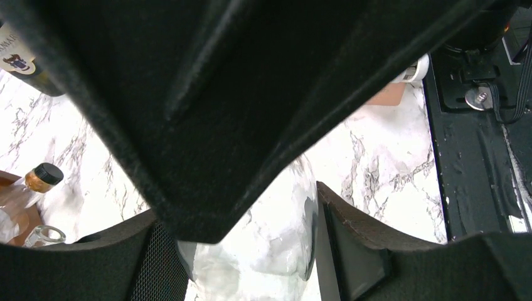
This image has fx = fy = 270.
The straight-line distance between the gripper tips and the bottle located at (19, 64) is 448 millimetres.
